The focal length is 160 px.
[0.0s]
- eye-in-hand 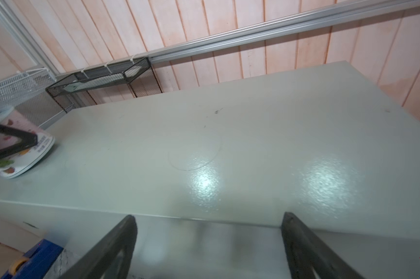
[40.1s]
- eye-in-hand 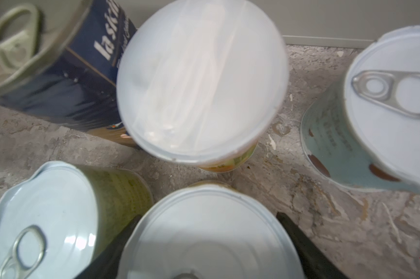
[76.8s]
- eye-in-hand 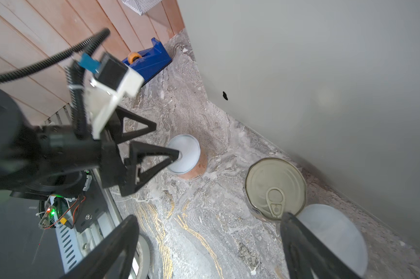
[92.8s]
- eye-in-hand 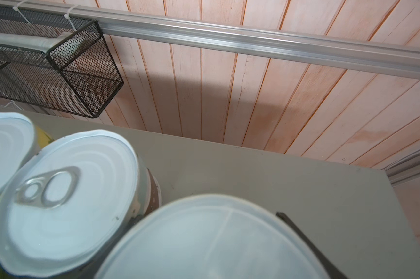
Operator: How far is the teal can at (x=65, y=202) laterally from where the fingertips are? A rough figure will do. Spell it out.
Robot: Left eight centimetres.
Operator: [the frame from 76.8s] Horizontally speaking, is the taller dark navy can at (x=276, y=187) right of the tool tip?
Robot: Yes.
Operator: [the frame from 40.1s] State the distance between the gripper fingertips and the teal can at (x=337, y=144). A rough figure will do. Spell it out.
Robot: Eight centimetres.
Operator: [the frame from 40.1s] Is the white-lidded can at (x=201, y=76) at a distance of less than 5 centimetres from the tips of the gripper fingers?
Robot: No.
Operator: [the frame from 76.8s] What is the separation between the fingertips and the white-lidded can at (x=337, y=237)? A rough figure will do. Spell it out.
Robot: Nineteen centimetres.
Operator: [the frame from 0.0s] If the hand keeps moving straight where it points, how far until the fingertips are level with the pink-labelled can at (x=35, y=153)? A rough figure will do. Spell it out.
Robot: Fourteen centimetres.
